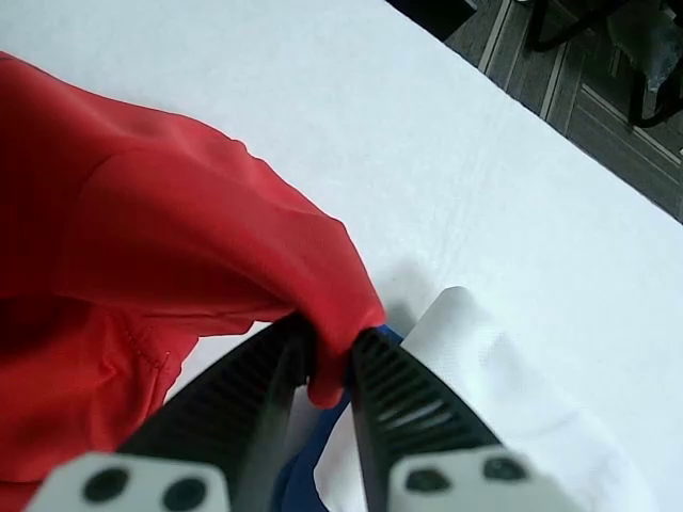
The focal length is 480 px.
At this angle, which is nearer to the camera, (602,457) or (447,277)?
(602,457)

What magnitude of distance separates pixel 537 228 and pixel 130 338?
0.244 meters

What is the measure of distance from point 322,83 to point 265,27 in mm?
43

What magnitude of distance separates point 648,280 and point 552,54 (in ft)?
4.415

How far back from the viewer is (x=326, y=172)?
0.853 feet

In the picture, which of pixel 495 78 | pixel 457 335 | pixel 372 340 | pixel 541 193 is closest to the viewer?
pixel 372 340

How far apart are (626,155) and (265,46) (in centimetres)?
152.3

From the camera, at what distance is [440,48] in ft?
1.029

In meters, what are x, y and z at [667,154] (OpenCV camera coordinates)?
(1.025, -0.332, 1.564)

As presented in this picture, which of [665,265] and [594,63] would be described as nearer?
[665,265]

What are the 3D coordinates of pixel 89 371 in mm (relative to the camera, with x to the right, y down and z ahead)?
(-98, 43, 181)

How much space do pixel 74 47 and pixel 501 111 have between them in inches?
9.78

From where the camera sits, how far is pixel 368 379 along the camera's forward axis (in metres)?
0.108

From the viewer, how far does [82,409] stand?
0.178 meters

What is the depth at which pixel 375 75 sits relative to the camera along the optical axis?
0.288 metres

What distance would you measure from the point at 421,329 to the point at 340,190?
0.293 feet

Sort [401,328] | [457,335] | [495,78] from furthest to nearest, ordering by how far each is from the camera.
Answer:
[495,78]
[401,328]
[457,335]

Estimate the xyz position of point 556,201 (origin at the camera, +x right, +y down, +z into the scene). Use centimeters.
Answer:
(13.7, -3.7, 32.2)

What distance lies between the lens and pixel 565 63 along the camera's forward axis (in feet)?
4.838

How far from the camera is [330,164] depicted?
0.860 feet

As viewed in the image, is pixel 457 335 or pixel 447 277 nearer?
pixel 457 335

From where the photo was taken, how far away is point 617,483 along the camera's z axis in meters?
0.217

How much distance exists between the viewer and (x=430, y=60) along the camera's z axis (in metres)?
0.308
